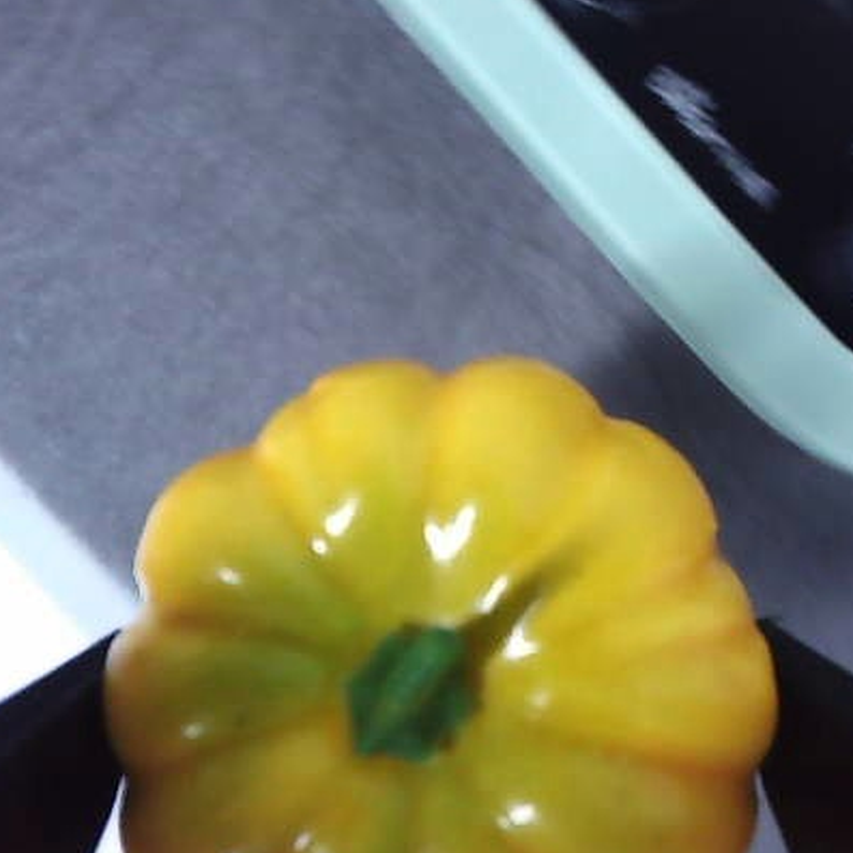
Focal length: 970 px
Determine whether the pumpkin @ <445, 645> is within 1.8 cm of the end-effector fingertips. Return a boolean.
False
